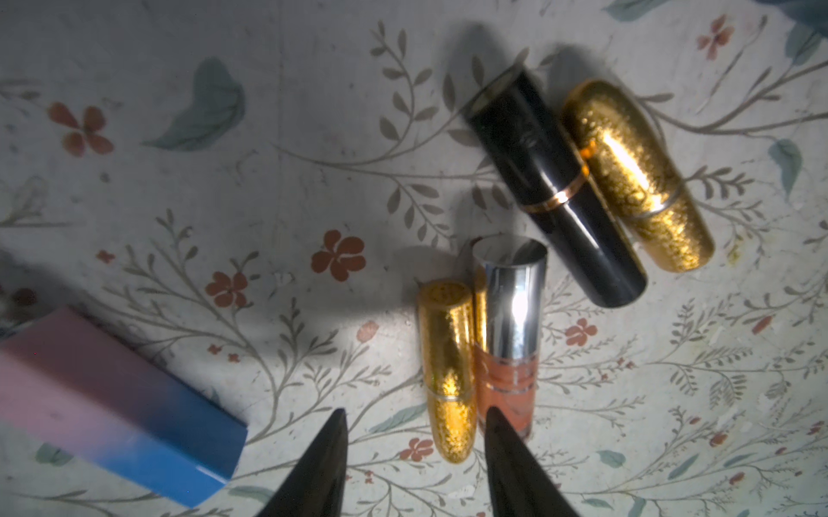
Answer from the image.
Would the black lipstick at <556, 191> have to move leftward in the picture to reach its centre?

yes

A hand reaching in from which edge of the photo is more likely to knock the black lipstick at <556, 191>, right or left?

right

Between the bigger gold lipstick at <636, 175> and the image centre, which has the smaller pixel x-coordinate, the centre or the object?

the centre

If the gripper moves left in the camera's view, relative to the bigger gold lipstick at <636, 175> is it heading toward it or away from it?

away from it

